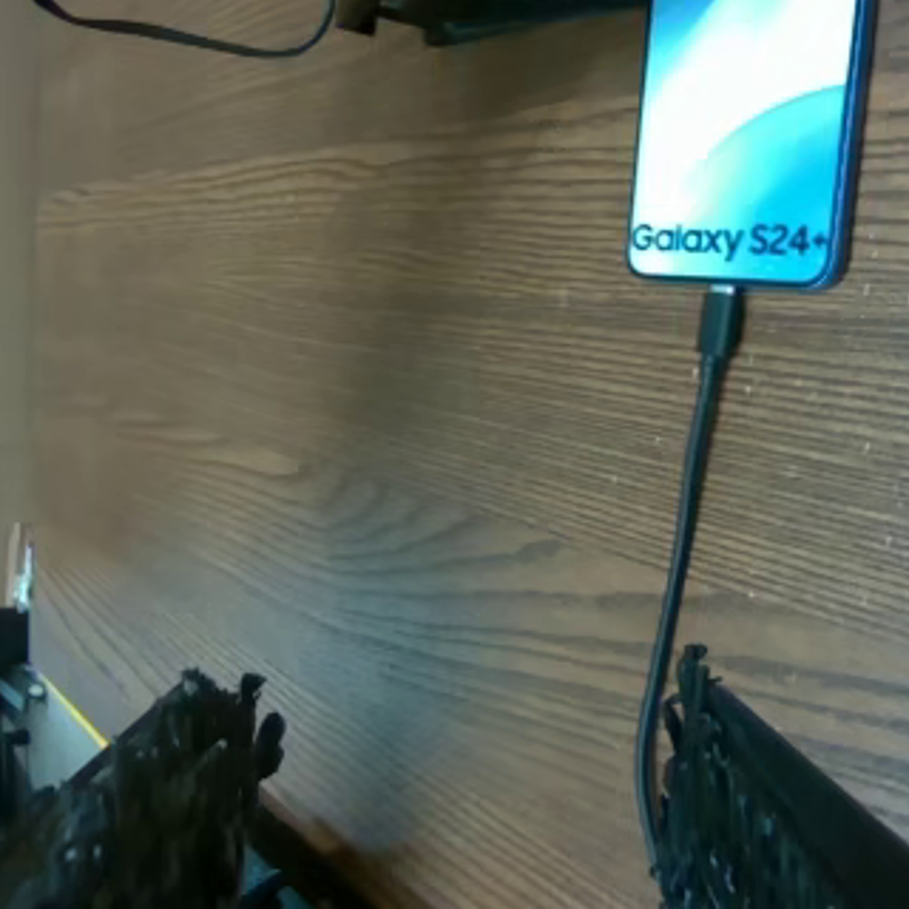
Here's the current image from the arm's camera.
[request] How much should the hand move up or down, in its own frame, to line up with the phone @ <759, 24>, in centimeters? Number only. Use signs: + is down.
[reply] -5.7
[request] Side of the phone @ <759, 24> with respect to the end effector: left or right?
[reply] right
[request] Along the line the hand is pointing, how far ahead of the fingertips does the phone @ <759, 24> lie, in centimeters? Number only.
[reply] 22.9
